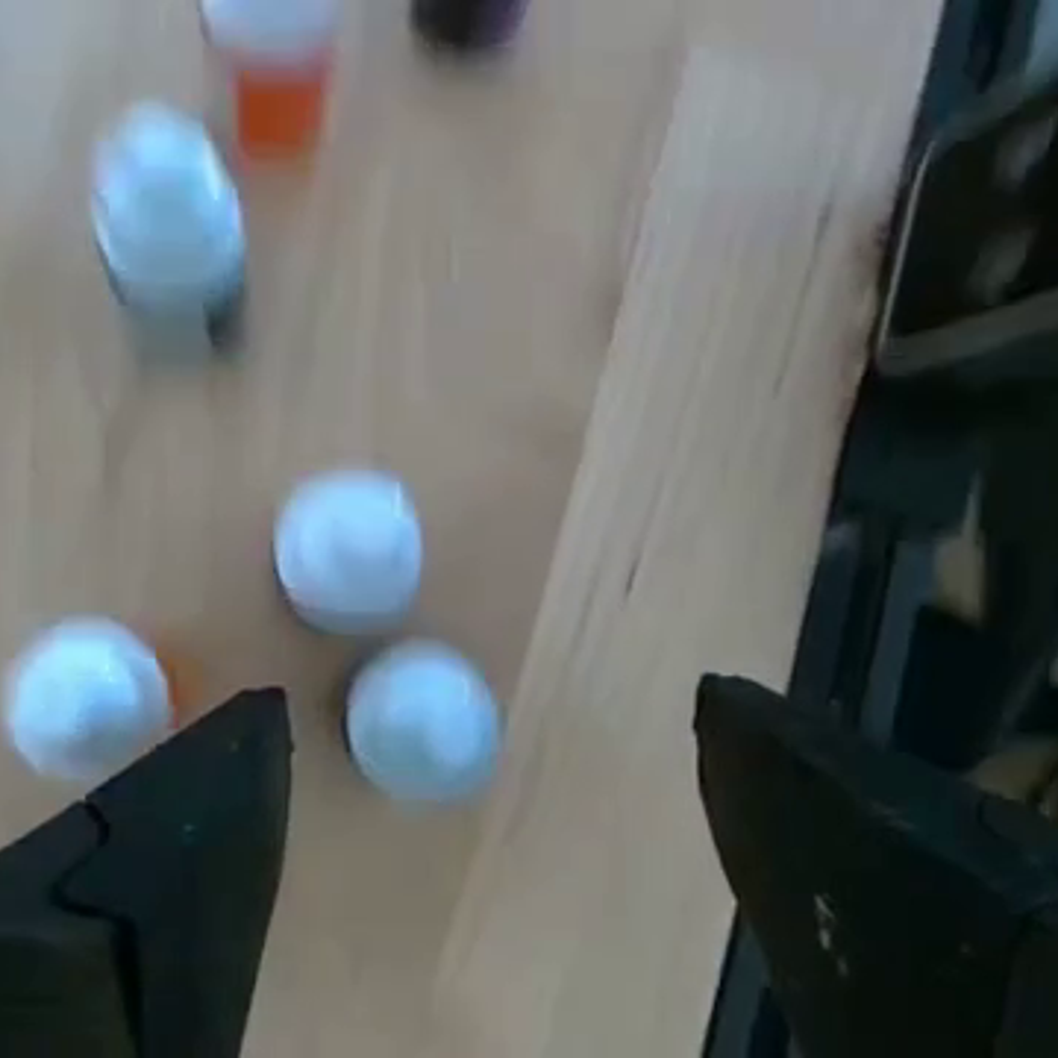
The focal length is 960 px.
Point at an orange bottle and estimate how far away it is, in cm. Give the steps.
Position in the image: (289, 92)
Opposite edges: (224, 79), (330, 79)
Apparent size = 330 - 224 = 106 px
True size ≈ 1.6 cm
Depth = focal length * true size / apparent size = 960 * 1.6 / 106 = 14.5 cm
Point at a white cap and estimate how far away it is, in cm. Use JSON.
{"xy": [348, 533], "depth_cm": 10.3}
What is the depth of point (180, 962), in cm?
7.1
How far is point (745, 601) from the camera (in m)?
0.161
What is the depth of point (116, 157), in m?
0.107
